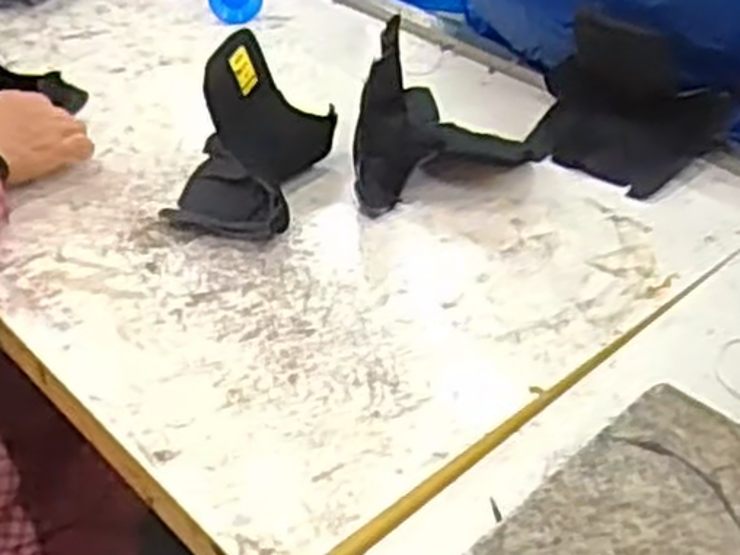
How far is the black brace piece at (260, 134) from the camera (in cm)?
80.7
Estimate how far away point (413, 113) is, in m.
0.793
